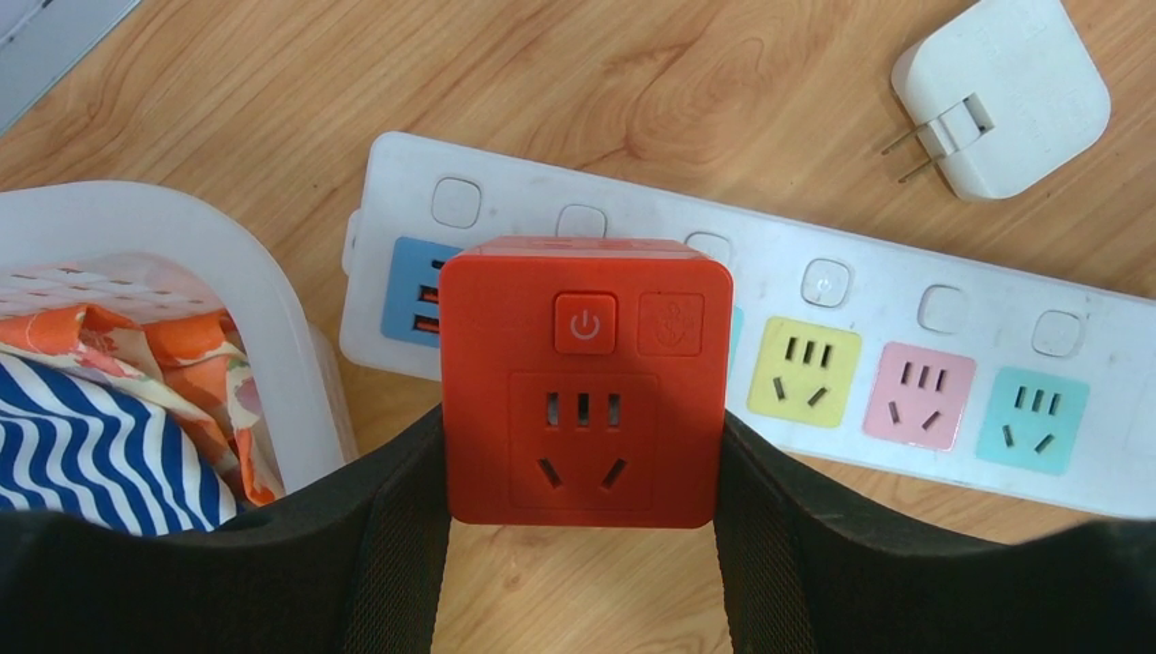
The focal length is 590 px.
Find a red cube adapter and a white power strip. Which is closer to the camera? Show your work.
Red cube adapter: pixel (588, 319), depth: about 11.6 cm
White power strip: pixel (933, 367), depth: about 20.1 cm
Comparison: 11.6 < 20.1
Closer: red cube adapter
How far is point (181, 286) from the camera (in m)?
0.151
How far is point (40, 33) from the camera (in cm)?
21.4
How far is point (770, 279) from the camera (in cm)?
19.6
